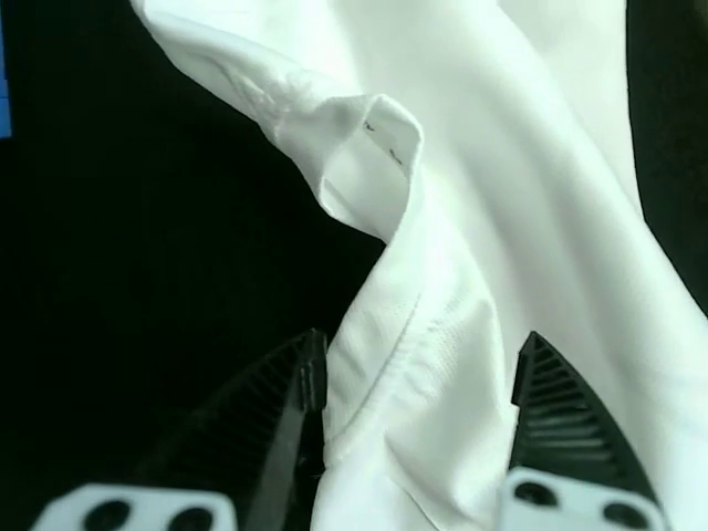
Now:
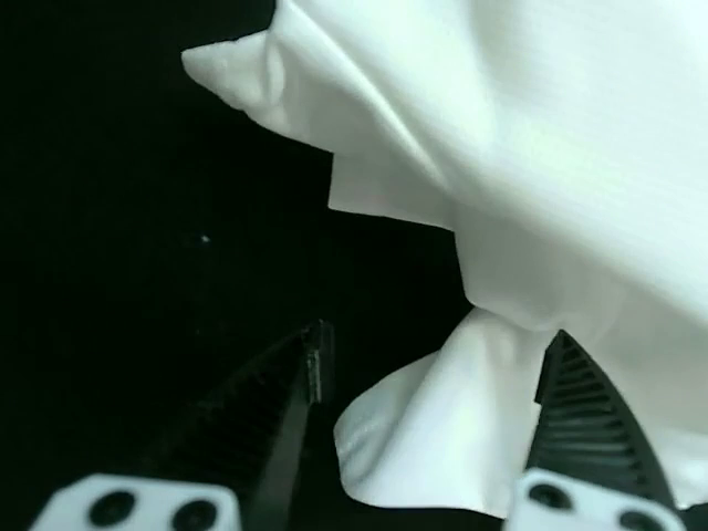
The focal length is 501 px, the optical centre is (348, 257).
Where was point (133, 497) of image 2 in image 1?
on the gripper
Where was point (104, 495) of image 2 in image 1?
on the gripper
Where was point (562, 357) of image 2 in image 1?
on the gripper
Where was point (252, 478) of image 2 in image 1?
on the gripper
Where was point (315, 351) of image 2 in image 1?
on the gripper
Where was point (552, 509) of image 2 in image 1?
on the gripper
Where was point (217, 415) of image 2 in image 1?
on the gripper
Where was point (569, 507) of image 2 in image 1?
on the gripper
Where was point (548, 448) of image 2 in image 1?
on the gripper
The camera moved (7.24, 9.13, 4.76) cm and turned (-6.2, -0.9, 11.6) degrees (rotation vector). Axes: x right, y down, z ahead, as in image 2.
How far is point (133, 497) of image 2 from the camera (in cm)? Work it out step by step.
Match in image 1: it moves with the camera, so can't triangulate
Estimated depth: about 7.3 cm
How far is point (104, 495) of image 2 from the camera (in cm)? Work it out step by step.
Match in image 1: it moves with the camera, so can't triangulate
Estimated depth: about 7.2 cm
